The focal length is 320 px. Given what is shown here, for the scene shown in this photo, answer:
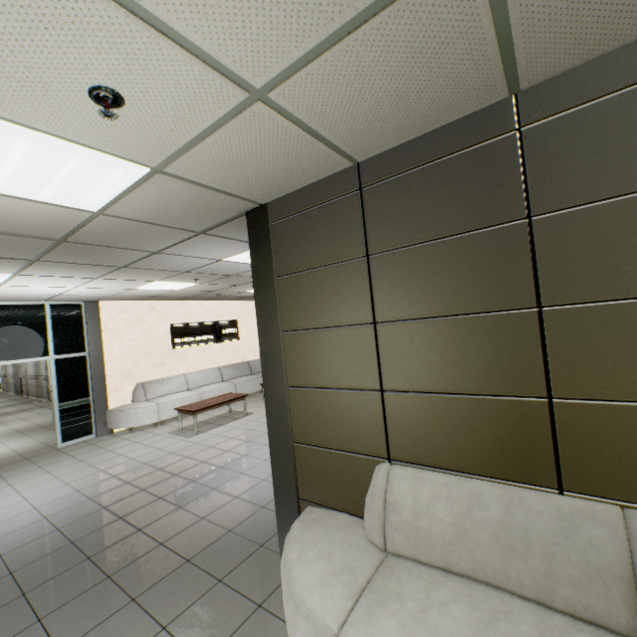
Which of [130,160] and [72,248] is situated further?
[72,248]

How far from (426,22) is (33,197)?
277 cm

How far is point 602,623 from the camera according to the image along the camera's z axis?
1.45 m

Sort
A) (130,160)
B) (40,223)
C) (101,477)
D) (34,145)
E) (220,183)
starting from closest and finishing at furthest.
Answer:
(34,145) → (130,160) → (220,183) → (40,223) → (101,477)

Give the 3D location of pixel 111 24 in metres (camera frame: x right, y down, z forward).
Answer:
(-0.74, -1.06, 1.14)

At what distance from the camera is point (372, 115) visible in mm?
1814

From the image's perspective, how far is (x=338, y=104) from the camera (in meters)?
1.69

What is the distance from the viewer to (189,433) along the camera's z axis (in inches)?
283

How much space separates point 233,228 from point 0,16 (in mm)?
2431

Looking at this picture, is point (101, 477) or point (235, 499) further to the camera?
point (101, 477)

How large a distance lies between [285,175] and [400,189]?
87 centimetres

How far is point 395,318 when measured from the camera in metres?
2.25

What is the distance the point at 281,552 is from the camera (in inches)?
118

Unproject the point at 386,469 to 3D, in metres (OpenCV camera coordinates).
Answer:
(0.48, 1.06, 2.23)

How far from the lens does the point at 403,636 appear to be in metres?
1.52

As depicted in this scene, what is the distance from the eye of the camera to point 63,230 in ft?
10.0

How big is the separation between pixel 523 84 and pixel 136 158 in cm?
225

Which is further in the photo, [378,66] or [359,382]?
[359,382]

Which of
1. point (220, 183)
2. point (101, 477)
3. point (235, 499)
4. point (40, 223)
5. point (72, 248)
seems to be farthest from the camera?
point (101, 477)

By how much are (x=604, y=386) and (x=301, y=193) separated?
2.39 m

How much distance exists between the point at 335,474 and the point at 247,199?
2.46 m

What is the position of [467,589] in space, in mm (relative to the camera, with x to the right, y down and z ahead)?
(801, 1460, 1715)

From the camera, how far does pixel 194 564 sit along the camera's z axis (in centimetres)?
302
